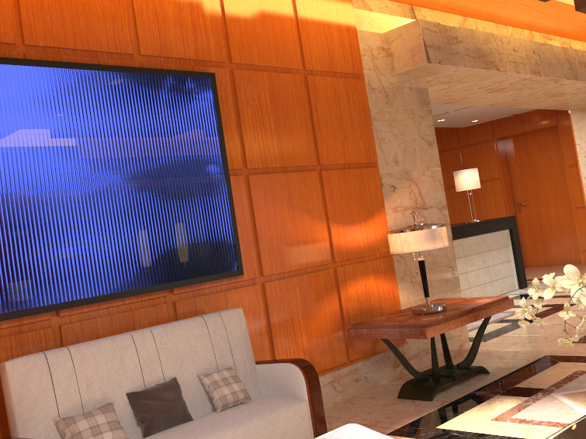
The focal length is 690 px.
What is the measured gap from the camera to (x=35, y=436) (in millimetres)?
3416

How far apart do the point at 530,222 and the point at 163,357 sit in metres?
11.5

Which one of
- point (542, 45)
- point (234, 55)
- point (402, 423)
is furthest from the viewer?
point (542, 45)

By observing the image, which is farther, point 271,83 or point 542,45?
point 542,45

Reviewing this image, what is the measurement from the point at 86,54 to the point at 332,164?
230 cm

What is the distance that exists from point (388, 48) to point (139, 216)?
3.37 meters

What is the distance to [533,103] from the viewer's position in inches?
398

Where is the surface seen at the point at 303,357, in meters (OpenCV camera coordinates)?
(0.08, 1.03, 5.22)

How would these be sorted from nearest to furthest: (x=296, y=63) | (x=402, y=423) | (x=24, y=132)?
(x=24, y=132) → (x=402, y=423) → (x=296, y=63)

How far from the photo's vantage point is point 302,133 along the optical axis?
5.51m

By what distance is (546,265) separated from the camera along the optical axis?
1393 cm

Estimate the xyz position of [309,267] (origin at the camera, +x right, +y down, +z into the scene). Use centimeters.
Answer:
(13, 38, 541)

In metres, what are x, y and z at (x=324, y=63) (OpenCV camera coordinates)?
(0.26, -1.33, 5.81)

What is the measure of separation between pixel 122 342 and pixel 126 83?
64.4 inches

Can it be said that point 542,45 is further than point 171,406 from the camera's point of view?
Yes

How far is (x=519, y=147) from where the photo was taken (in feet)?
46.2

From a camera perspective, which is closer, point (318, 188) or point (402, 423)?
point (402, 423)

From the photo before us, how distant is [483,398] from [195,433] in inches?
91.6

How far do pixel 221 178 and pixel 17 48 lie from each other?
158 centimetres

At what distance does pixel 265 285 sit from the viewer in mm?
5032

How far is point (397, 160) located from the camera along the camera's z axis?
6.45 metres

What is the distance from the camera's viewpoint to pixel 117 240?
4.16 meters

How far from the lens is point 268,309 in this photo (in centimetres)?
503
